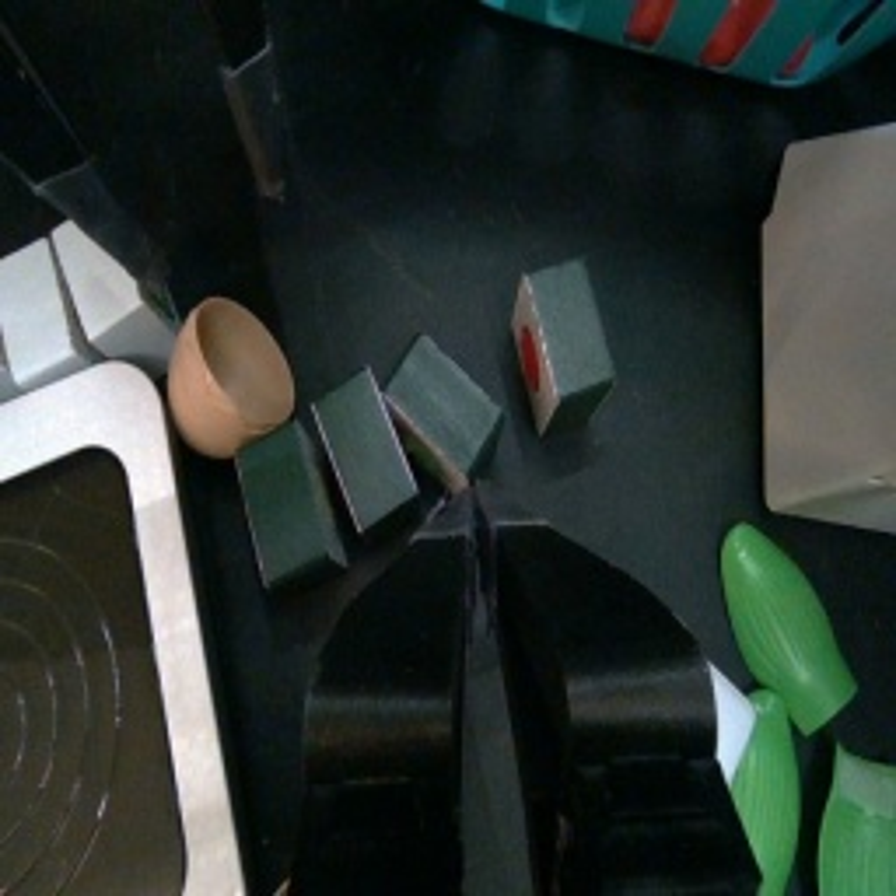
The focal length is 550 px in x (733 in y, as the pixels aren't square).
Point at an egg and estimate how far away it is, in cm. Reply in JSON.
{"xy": [229, 369], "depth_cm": 18.7}
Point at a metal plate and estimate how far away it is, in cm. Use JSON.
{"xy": [71, 614], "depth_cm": 17.0}
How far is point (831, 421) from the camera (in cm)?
17.3
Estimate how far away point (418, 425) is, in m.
0.177
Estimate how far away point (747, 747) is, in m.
0.185
